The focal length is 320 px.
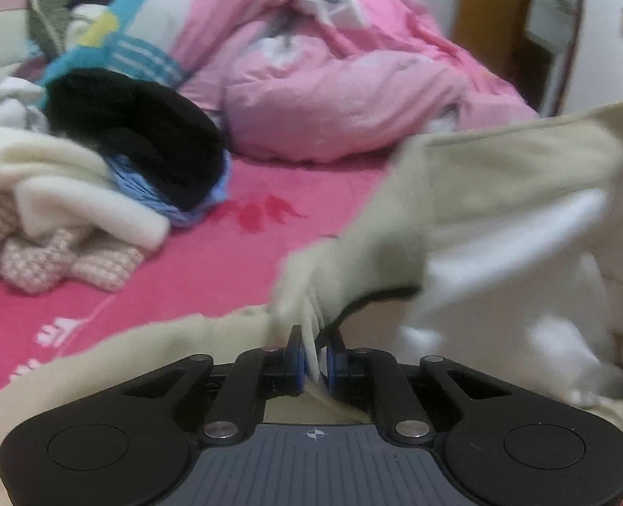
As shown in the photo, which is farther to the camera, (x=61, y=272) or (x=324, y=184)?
(x=324, y=184)

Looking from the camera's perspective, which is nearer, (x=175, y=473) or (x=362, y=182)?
(x=175, y=473)

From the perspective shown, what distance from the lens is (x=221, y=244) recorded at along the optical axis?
1.164 ft

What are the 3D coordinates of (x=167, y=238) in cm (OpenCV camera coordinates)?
(-16.5, -1.7, 34.7)

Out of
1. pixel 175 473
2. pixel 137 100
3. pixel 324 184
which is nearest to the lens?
pixel 175 473

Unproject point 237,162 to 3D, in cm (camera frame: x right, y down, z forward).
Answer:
(-13.1, -16.0, 55.0)

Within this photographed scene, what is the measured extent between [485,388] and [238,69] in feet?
1.944

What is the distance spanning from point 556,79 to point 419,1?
164.2cm

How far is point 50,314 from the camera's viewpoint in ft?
0.720

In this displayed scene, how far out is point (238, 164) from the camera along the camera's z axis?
0.547m

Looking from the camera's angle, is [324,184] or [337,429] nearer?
[337,429]

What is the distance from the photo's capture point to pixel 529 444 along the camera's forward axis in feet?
0.157

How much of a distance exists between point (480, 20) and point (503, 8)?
31.1 centimetres

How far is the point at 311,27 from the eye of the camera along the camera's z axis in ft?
1.879

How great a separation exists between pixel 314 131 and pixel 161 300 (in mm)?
378

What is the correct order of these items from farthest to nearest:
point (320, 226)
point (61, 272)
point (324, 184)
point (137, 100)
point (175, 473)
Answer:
point (324, 184) → point (320, 226) → point (137, 100) → point (61, 272) → point (175, 473)

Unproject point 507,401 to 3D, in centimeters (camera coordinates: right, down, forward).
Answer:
(4.8, 3.7, 6.3)

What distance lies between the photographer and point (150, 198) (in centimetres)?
31.3

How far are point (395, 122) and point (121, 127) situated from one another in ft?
1.507

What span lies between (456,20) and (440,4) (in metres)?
0.189

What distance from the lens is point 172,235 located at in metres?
0.353

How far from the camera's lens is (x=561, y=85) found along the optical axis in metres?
1.512

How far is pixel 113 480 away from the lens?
4.1 cm
